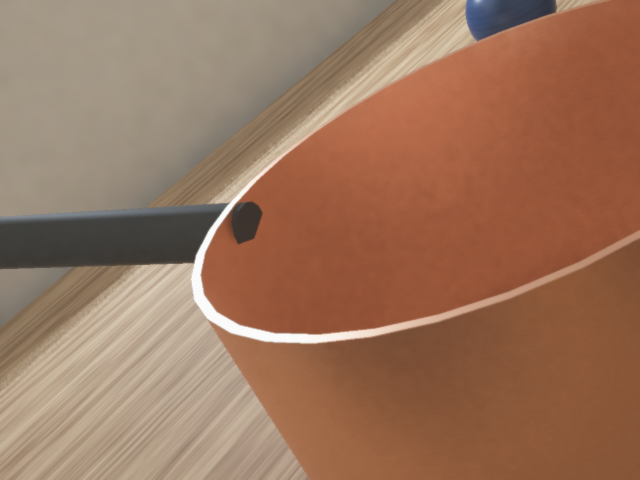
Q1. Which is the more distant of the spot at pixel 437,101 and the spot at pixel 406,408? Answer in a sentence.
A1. The spot at pixel 437,101 is further.

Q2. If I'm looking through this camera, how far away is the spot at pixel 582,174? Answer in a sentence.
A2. The spot at pixel 582,174 sits about 422 millimeters away.

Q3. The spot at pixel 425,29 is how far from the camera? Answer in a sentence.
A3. The camera is 915 millimeters from the spot at pixel 425,29.

